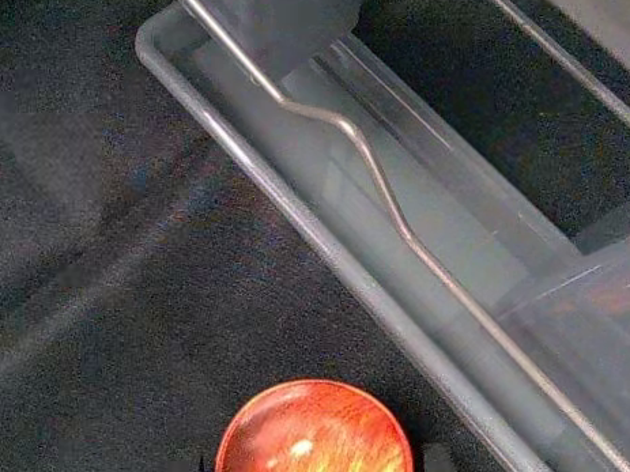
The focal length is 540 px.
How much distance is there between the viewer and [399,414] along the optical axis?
19.0 cm

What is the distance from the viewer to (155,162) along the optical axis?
0.705 feet

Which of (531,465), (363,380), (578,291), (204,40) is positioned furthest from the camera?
(204,40)

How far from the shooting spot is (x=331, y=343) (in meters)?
0.196

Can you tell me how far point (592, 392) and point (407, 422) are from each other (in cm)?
8.1

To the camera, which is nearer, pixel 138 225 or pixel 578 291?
pixel 578 291

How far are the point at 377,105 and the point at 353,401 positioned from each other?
114mm

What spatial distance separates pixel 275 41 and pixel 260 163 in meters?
0.049

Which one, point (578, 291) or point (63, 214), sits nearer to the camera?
point (578, 291)

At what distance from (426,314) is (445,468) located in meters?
0.050

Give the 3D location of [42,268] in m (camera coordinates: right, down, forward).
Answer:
(-0.106, 0.013, 0.201)

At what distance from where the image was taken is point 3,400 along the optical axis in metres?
0.185

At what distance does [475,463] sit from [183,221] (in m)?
0.139

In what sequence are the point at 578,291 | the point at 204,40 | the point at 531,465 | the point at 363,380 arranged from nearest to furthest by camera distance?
the point at 578,291 → the point at 531,465 → the point at 363,380 → the point at 204,40

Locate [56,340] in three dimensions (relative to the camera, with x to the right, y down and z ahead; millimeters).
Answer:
(-97, 39, 192)

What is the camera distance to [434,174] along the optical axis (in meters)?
0.206

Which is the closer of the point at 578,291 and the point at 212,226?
the point at 578,291

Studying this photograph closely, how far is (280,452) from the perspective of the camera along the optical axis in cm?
16.6

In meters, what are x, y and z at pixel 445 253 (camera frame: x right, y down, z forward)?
(0.047, 0.007, 0.198)

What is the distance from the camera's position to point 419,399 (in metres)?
0.191

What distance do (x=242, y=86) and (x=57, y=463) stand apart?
15.7 centimetres

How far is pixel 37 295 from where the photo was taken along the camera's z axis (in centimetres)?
19.8

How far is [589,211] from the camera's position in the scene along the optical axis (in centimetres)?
21.5
